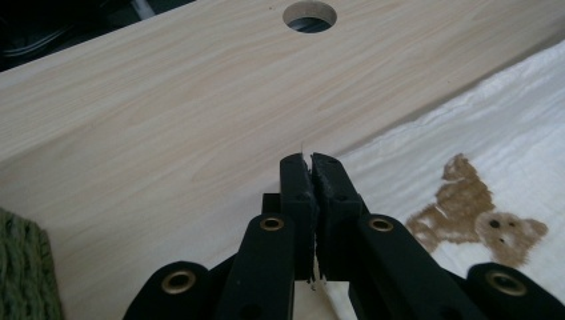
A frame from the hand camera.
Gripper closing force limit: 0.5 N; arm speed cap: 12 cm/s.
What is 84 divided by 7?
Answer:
It is 12.
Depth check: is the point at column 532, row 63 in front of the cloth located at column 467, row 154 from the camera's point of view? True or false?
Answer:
false
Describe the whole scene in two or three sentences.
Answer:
A black gripper with two closed fingers points at a pale wood-grain surface with a round hole in it. A white cloth with a brown bear picture lies on the right, and part of a green knitted or woven item shows at the left edge. Dark cables can be seen past the edge of the surface at the top left.
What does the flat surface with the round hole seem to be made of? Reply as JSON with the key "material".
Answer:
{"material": "wood or wood-look laminate"}
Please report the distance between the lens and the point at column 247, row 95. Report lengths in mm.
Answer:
The camera is separated from the point at column 247, row 95 by 217 mm.
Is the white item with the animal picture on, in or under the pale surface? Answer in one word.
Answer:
On
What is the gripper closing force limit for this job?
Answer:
The gripper closing force limit is 0.5 N.
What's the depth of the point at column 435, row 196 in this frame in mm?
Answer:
The camera's distance to the point at column 435, row 196 comes out to 174 mm.
